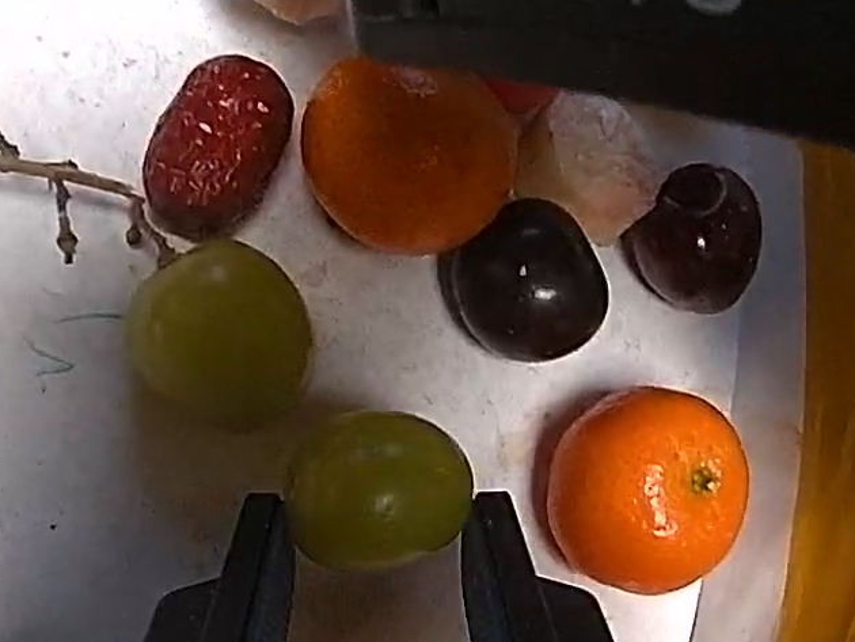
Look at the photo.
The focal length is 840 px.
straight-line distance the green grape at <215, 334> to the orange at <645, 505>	7 centimetres.
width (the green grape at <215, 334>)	3 centimetres.
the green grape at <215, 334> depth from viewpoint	11 centimetres.
